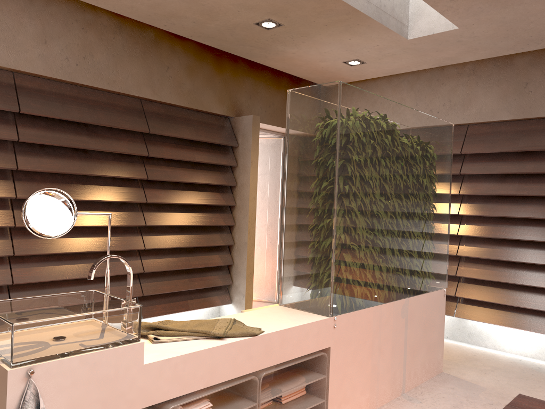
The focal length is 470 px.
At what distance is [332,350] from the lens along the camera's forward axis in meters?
2.42

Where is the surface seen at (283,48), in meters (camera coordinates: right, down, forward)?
(0.10, -1.33, 4.02)

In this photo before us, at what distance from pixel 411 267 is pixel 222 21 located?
2.20 m

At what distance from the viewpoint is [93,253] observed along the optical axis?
3.60m

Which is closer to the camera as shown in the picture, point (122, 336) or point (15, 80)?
point (122, 336)

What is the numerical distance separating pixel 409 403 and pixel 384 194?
4.19ft

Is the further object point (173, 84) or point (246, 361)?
point (173, 84)

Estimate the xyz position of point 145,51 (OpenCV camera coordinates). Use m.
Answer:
(-1.04, -1.25, 3.86)

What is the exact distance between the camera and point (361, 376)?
2628 millimetres

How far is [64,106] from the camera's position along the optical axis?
337 centimetres

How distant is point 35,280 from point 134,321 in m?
2.00

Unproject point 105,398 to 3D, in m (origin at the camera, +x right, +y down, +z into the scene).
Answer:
(-0.53, 0.62, 1.51)

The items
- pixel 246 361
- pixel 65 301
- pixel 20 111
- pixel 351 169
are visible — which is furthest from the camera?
pixel 20 111

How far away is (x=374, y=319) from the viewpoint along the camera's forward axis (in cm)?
271

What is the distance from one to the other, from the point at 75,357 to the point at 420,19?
3378 mm

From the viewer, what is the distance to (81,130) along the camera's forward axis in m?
3.49

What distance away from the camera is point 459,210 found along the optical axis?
173 inches

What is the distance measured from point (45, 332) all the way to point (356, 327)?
5.49ft

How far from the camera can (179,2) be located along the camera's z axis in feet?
10.4

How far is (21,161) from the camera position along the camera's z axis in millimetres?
3146

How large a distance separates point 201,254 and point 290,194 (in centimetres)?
196

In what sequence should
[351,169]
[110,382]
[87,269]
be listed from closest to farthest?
[110,382], [351,169], [87,269]

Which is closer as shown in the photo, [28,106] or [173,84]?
[28,106]
